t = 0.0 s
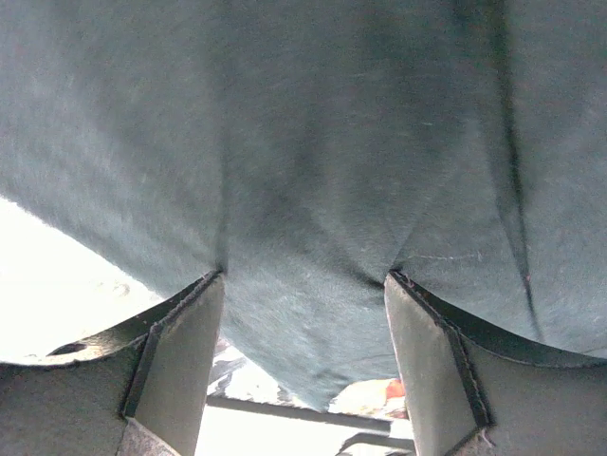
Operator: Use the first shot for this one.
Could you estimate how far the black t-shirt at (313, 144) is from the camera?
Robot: 4.3 inches.
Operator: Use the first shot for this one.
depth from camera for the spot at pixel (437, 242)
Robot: 5.2 inches.
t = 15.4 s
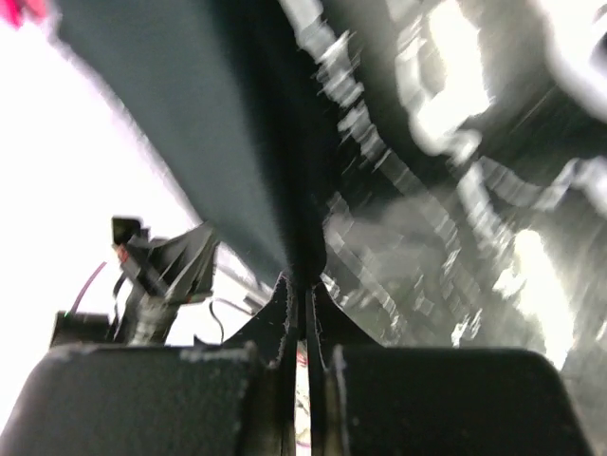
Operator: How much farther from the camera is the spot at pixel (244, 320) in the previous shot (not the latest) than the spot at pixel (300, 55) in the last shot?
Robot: 2.1 inches.
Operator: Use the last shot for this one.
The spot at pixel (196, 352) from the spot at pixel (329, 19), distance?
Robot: 4.3 inches.
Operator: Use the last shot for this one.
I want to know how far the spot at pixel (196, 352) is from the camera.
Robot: 1.3 inches.
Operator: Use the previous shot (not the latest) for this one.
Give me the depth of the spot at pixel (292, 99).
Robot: 4.0 inches.
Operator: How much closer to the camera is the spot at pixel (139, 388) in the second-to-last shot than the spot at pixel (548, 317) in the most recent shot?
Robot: 1.8 inches.
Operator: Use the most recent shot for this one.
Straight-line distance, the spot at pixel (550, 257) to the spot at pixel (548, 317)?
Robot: 1.1 inches.
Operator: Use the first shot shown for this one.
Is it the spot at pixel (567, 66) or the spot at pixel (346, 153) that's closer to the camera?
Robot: The spot at pixel (567, 66).
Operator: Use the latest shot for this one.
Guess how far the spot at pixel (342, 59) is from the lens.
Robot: 4.7 inches.
